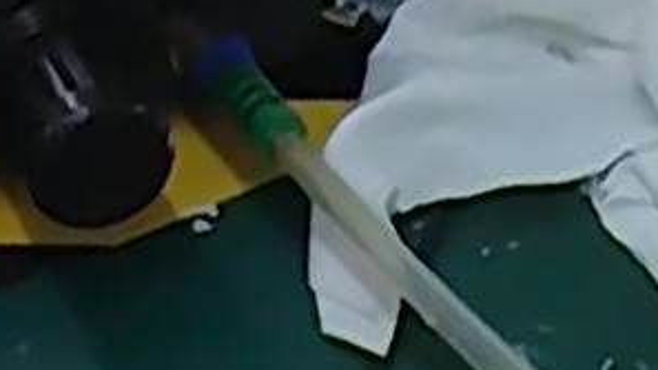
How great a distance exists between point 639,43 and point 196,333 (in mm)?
114

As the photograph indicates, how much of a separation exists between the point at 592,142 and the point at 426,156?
0.036 meters

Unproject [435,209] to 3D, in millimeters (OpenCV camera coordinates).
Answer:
(21, 5, 306)

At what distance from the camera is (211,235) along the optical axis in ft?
1.023

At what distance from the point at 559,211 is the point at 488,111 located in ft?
0.082

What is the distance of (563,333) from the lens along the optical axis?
281 mm

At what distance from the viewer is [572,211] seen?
12.00 inches

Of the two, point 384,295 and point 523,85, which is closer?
point 384,295

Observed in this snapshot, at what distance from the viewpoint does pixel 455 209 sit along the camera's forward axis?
30.6 cm

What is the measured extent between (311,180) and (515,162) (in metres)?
0.041

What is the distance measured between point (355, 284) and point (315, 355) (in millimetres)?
15

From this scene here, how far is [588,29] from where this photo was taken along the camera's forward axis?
13.12 inches

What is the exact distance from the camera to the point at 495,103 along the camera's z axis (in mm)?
317

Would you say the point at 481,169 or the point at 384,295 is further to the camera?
the point at 481,169

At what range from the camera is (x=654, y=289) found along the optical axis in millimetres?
285

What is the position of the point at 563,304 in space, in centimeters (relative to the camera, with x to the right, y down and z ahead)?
(4.3, 2.2, 28.7)

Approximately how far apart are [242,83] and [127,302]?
0.049 metres

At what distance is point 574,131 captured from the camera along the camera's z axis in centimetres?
31.6

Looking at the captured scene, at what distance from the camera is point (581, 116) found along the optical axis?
320mm

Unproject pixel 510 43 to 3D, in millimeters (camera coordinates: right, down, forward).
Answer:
(39, -30, 334)

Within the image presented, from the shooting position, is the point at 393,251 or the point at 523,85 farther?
the point at 523,85
